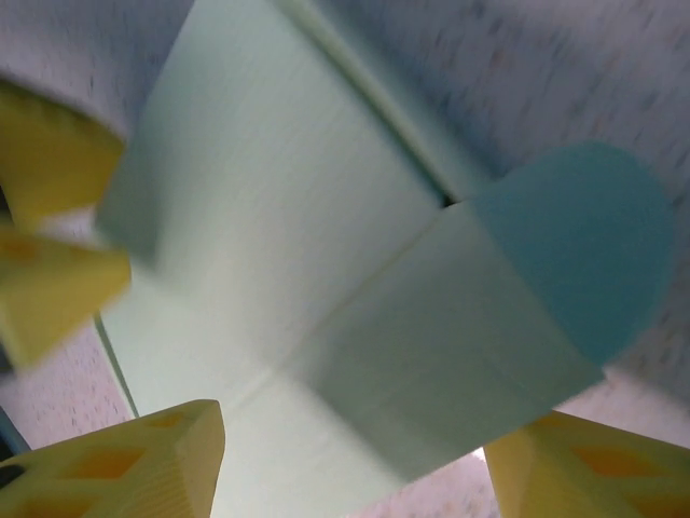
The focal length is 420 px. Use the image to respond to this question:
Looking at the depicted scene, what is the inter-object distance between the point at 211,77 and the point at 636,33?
10.8 centimetres

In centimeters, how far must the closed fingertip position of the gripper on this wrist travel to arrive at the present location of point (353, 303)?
2.6

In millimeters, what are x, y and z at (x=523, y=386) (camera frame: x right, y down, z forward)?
(32, 22, 76)

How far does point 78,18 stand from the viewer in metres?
0.242

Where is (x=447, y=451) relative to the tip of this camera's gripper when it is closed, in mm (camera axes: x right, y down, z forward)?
(20, 5, -5)

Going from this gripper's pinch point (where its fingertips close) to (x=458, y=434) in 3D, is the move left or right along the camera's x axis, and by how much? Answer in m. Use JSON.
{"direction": "right", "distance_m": 0.021}

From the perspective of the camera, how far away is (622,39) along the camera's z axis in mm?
99

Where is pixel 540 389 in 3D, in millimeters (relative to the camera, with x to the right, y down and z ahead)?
(35, 22, 75)

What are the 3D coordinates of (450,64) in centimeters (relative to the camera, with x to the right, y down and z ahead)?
(3.0, -5.8, 12.3)

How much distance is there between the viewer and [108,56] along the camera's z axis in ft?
0.746

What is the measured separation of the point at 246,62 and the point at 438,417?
0.100 m

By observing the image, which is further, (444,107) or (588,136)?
(444,107)

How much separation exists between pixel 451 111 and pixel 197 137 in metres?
0.075

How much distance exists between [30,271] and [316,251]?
0.245 feet

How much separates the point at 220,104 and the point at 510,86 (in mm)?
80

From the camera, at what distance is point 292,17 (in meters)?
0.103

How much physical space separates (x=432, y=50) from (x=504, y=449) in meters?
0.109

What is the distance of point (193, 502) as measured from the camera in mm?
79

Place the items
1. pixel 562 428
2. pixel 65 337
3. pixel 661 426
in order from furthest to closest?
pixel 65 337 → pixel 661 426 → pixel 562 428

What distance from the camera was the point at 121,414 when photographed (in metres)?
0.255

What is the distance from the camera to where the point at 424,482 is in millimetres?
141

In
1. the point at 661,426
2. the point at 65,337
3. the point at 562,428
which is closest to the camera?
the point at 562,428

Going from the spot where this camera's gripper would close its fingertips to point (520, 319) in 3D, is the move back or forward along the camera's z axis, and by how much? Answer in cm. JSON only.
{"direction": "back", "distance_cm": 1.7}

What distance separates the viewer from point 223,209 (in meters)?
0.121

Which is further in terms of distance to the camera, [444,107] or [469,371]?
[444,107]

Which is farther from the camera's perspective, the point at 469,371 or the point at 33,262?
the point at 33,262

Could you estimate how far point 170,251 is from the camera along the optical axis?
13.8 cm
